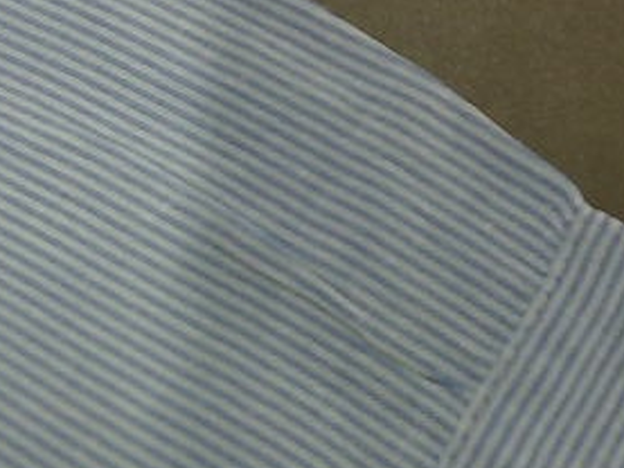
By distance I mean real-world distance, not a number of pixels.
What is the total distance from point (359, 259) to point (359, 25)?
43 millimetres

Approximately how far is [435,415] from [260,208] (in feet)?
0.151

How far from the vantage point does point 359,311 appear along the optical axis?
6.86 inches

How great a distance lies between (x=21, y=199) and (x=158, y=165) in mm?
25

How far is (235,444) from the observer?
0.170 m

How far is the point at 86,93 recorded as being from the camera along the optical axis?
0.618ft

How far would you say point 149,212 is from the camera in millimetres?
181

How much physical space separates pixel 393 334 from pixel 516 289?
0.071 ft

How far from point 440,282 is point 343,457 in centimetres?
3.3

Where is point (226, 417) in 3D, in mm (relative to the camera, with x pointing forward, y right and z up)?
(172, -14, -30)

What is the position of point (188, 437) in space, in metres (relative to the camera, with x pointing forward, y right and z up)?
(0.171, -0.020, -0.033)

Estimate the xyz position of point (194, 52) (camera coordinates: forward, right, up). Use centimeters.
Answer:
(18.7, -2.1, 3.3)

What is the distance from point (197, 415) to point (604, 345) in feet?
0.220

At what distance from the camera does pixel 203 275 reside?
17.8 cm

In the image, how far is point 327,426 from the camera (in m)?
0.170

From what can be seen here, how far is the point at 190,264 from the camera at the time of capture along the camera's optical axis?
0.586 feet

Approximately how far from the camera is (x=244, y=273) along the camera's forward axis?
0.582 feet

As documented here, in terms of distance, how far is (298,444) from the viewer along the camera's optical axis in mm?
169
